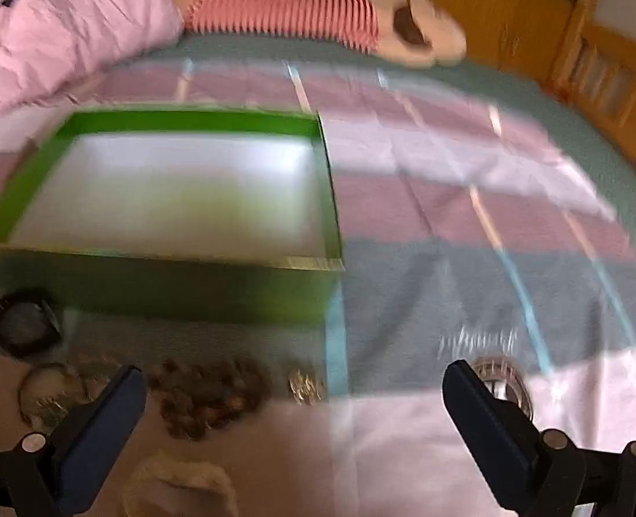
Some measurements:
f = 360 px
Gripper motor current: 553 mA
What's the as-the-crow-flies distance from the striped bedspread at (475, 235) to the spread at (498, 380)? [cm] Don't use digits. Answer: Eighteen centimetres.
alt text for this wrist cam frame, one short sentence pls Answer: An open box and several pieces of jewelry lie on a striped cloth in front of a robot gripper.
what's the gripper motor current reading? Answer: The gripper motor current is 553 mA.
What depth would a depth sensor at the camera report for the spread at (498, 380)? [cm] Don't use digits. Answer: Twenty-six centimetres.
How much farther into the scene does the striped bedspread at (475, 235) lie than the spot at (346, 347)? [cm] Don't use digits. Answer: Twelve centimetres.
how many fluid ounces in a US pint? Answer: 16 fluid ounces
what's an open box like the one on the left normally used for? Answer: holding or storing things
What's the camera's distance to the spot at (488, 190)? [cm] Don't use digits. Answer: Forty-five centimetres.
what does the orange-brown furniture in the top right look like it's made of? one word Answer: Wood
